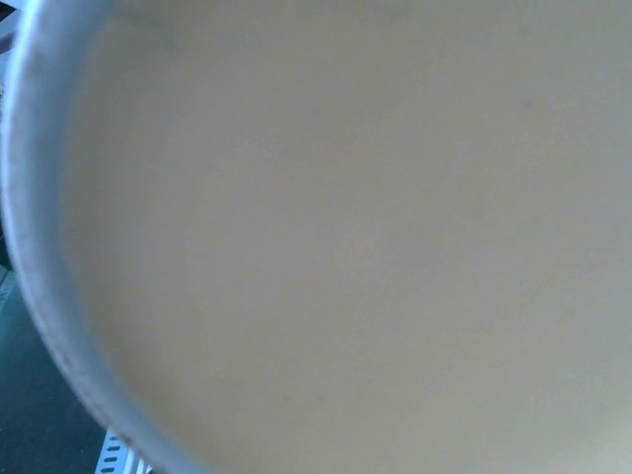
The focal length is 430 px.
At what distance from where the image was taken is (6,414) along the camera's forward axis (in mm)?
543

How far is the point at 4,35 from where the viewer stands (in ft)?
1.10

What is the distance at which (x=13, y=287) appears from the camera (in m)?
0.73

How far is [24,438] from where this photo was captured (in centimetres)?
50.4

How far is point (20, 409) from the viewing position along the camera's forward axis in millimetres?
539
